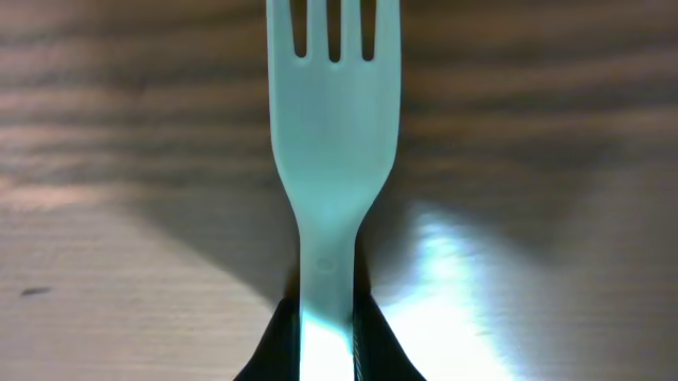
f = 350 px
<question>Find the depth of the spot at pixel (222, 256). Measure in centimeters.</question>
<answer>9.6 cm</answer>
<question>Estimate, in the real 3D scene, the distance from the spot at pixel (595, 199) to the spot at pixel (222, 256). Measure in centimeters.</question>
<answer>9.4 cm</answer>
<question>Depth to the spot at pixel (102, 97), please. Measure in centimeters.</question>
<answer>7.9 cm</answer>
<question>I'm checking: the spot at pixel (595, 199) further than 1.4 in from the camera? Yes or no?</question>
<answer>yes</answer>
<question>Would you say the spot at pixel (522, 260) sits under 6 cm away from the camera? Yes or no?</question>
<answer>no</answer>
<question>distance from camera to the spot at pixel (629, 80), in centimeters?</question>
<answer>6.7 cm</answer>
